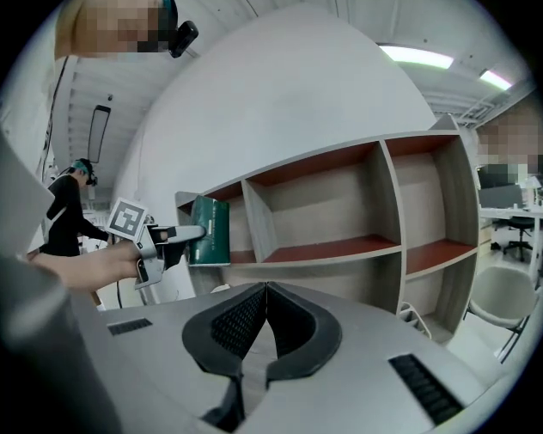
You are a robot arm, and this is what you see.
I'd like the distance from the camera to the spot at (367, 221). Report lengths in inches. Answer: 12.2 in
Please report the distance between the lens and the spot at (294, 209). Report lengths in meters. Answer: 0.386 m
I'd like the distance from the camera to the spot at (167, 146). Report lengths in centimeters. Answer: 64.3 cm
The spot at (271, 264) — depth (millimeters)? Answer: 289 mm
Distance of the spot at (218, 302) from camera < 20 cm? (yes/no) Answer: yes
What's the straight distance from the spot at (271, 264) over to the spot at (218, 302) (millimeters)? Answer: 230 mm
